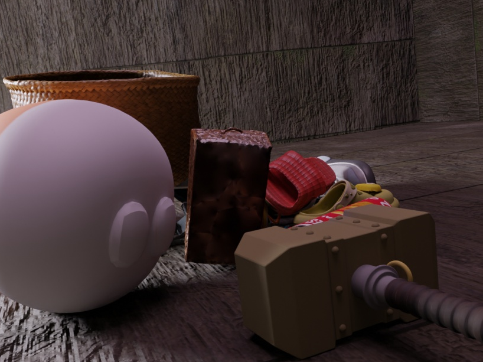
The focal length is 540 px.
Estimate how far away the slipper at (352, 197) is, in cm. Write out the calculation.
Edge pixels: (294, 221), (398, 200)
Real size across the view ~ 18.4 cm
Apparent size = sqrt((398 - 294)**2 + (221 - 200)**2) = 106 px
Depth = focal length * real size / apparent size = 540 * 18.4 / 106 = 93.7 cm
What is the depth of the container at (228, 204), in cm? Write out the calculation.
Edge pixels: (231, 127), (224, 264)
Real size across the view ~ 20.0 cm
Apparent size = sqrt((231 - 224)**2 + (264 - 127)**2) = 137 px
Depth = focal length * real size / apparent size = 540 * 20.0 / 137 = 78.8 cm
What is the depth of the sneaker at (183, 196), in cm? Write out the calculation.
Edge pixels: (175, 197), (321, 197)
Real size across the view ~ 28.7 cm
Apparent size = 321 - 175 = 146 px
Depth = focal length * real size / apparent size = 540 * 28.7 / 146 = 106.2 cm
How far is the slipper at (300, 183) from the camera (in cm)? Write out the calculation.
Edge pixels: (268, 203), (325, 162)
Real size across the view ~ 12.9 cm
Apparent size = sqrt((325 - 268)**2 + (203 - 162)**2) = 70 px
Depth = focal length * real size / apparent size = 540 * 12.9 / 70 = 99.5 cm
